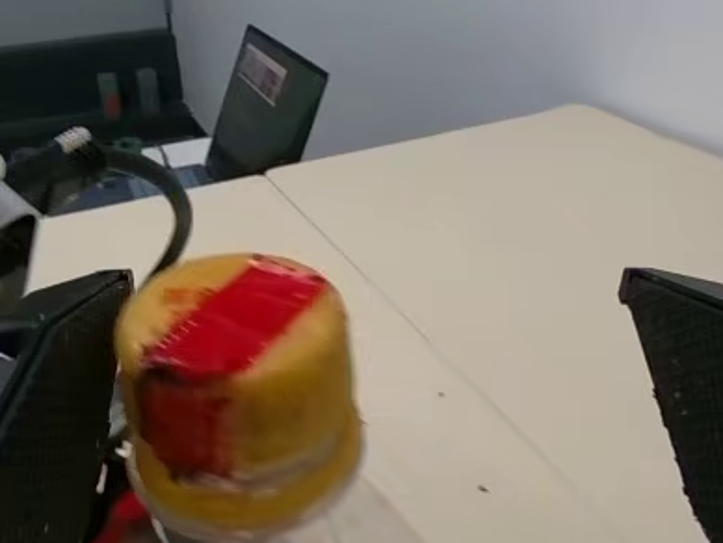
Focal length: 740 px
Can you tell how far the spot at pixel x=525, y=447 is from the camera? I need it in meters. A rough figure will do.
0.38
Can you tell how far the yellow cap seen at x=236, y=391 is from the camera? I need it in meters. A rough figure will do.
0.08
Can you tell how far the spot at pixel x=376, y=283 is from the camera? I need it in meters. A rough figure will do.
0.52
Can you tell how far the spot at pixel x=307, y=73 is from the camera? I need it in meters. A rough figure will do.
0.84
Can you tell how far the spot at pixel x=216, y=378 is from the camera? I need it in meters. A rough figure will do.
0.08
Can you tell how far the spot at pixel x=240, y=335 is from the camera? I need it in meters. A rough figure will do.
0.09
